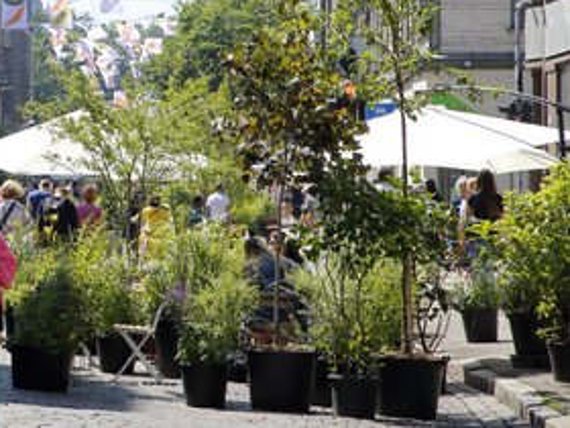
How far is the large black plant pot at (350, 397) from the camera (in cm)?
1516.4
